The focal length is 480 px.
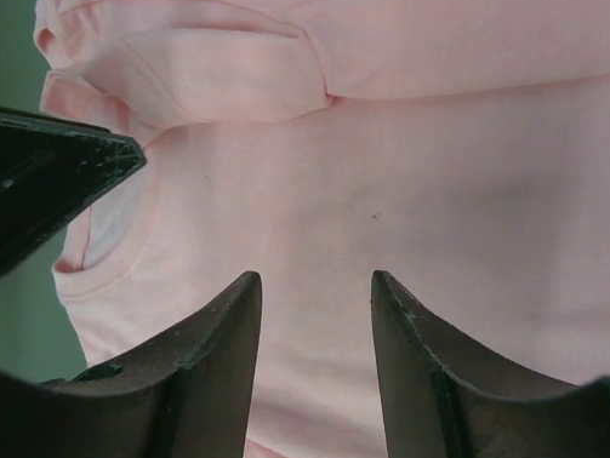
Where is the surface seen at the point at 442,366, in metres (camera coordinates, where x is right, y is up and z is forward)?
(0.023, -0.023, 0.079)

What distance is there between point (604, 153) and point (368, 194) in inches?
3.11

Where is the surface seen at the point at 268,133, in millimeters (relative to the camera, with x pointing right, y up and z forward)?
(-16, 41, 205)

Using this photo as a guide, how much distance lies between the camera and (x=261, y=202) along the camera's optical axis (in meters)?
0.212

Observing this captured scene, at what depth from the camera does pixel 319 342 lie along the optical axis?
0.200 meters

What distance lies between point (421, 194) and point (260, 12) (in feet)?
0.334

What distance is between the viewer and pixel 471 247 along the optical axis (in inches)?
6.19

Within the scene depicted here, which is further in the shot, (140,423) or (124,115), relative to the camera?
(124,115)

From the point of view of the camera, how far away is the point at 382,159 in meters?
0.174

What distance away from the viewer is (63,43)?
278 millimetres

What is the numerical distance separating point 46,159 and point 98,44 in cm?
12.2

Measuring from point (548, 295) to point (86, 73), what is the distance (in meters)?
0.236

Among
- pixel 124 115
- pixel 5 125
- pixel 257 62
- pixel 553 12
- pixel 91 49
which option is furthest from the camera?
pixel 91 49

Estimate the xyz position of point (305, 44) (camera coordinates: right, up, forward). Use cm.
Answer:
(0.0, 7.0, 17.7)

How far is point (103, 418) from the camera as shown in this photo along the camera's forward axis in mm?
45

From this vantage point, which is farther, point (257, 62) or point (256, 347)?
point (257, 62)

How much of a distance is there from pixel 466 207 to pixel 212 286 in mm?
132

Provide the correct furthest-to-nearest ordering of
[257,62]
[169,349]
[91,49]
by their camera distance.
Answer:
[91,49]
[257,62]
[169,349]

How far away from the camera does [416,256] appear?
0.170 meters

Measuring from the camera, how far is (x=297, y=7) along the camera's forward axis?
0.601ft

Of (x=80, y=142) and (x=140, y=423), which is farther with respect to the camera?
(x=80, y=142)

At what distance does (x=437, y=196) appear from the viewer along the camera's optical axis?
0.533ft

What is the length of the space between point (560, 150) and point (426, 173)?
4.3cm
